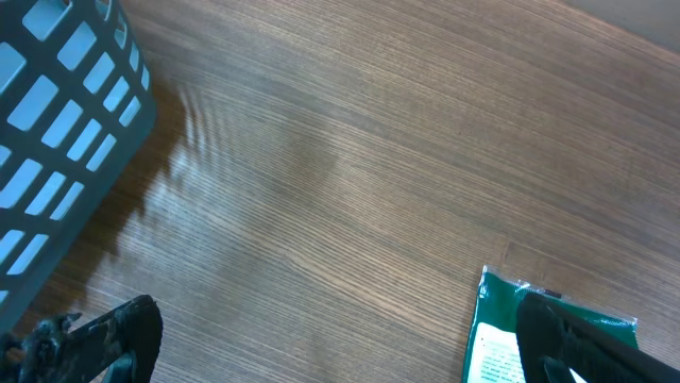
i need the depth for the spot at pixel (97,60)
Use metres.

The distance between the lens and the spot at pixel (97,60) is 0.188 metres.

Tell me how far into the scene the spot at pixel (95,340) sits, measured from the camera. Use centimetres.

The distance between the lens and the spot at pixel (95,340) is 6.9 centimetres.

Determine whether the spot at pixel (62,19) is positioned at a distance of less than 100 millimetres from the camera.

no

